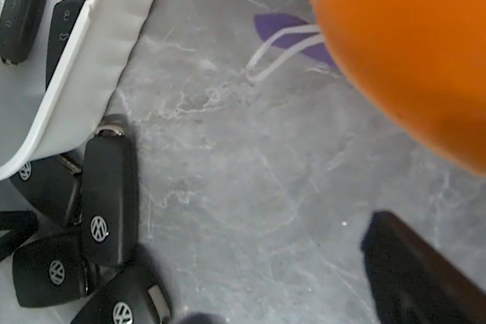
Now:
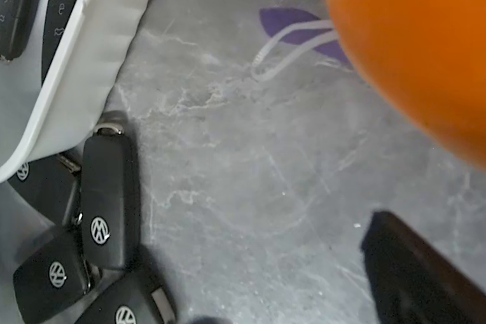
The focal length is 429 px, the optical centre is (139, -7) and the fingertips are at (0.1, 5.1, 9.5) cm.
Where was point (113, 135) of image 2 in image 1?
[114, 136]
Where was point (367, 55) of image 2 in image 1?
[349, 54]
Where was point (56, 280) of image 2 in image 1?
[55, 277]
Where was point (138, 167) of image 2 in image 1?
[137, 168]
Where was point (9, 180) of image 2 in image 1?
[12, 178]
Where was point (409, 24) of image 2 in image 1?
[383, 25]
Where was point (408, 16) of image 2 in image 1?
[382, 17]
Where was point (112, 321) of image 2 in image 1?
[109, 317]
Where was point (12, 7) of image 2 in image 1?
[19, 13]
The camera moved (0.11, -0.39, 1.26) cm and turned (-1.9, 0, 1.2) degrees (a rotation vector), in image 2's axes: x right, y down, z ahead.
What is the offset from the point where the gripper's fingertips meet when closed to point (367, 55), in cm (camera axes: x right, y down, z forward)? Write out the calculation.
Match in image 1: (349, 54)
Lens distortion: small
Corrected for the turn = (349, 54) rotated by (1.9, 0, -1.2) degrees = (349, 35)
Disparity in y = 35 - 55 = -20 px
Pixels from centre = 35 - (-7) = 42 px
Depth = (focal length · move down - pixels from centre · move ahead) / disparity = (429 · (-0.39) - 42 · 1.26) / (-20) = (-167.31 - 52.92) / (-20) = -220.23 / (-20) = 11.0 cm
Right of the camera = (x - centre x) · depth / focal length = (367 - 139) · 11.0 / 429 = 5.8 cm
Down from the camera = (y - centre y) · depth / focal length = (55 - (-7)) · 11.0 / 429 = 1.6 cm
From the fingertips = (right, down, depth) - fingertips = (5.8, 1.6, 11.0) - (0.1, 5.1, 9.5) = (5.7, -3.5, 1.5) cm
Would the fingertips close on that exact spot? no
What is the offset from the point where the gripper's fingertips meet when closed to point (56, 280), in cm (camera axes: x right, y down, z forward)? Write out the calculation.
Match in image 1: (55, 277)
Lens distortion: small
Corrected for the turn = (55, 277) rotated by (1.9, 0, -1.2) degrees = (62, 259)
Disparity in y = 259 - 280 = -21 px
Pixels from centre = 259 - (-7) = 266 px
Depth = (focal length · move down - pixels from centre · move ahead) / disparity = (429 · (-0.39) - 266 · 1.26) / (-21) = (-167.31 - 335.16) / (-21) = -502.47 / (-21) = 23.9 cm
Right of the camera ≈ -4.7 cm
Down from the camera ≈ 15.0 cm
From the fingertips = (right, down, depth) - fingertips = (-4.7, 15.0, 23.9) - (0.1, 5.1, 9.5) = (-4.8, 9.9, 14.4) cm
Would the fingertips close on that exact spot? no
